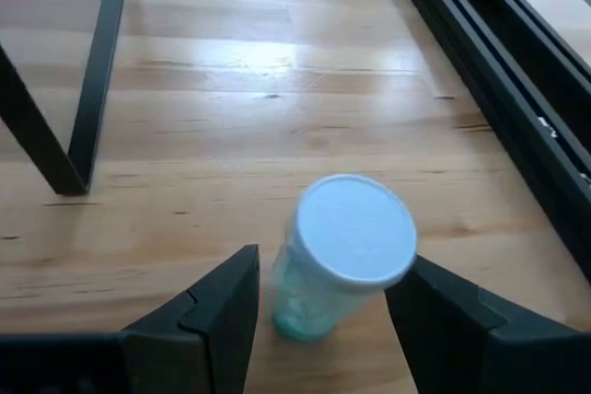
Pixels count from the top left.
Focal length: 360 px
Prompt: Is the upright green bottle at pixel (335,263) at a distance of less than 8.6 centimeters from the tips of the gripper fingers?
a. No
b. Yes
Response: b.

